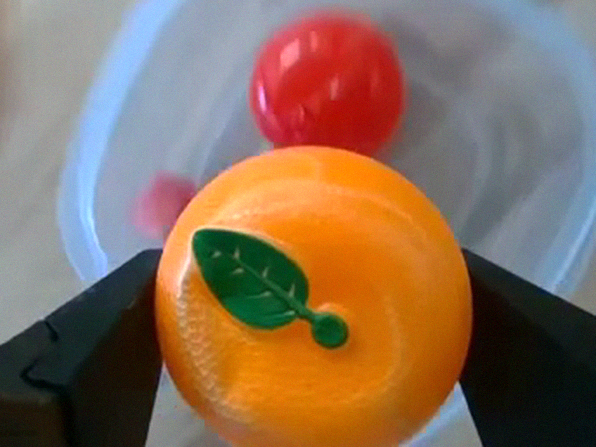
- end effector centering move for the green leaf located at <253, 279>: left 0.5 inches / up 0.7 inches
